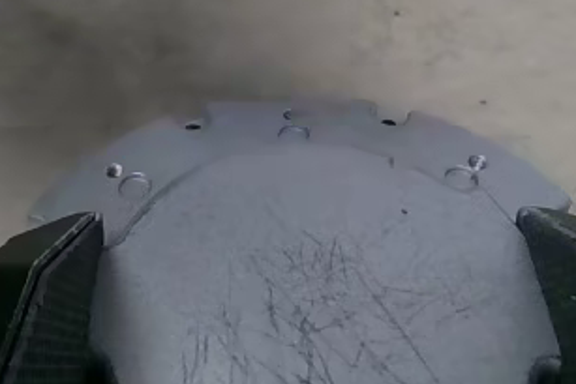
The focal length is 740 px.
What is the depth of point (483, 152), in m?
0.12
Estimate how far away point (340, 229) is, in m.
0.10
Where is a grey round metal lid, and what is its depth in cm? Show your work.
Pixel: (325, 332)
Endpoints: (94, 320), (546, 320)
Size in pixels = 546 - 94 = 452 px
Real size ≈ 5.8 cm
Depth = focal length × real size / size in pixels = 740 × 5.8 / 452 = 9.5 cm
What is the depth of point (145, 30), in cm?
18.6
